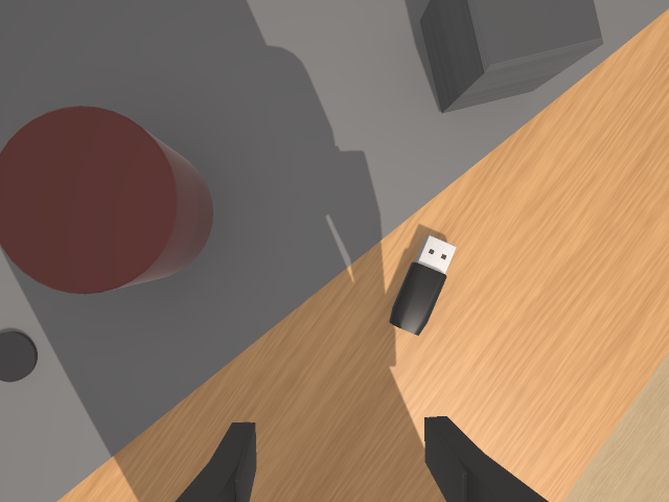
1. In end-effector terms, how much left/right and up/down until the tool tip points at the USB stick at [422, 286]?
3.4 centimetres right / 4.8 centimetres up
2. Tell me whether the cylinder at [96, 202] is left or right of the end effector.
left
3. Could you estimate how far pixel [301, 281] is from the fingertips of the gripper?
5.9 centimetres
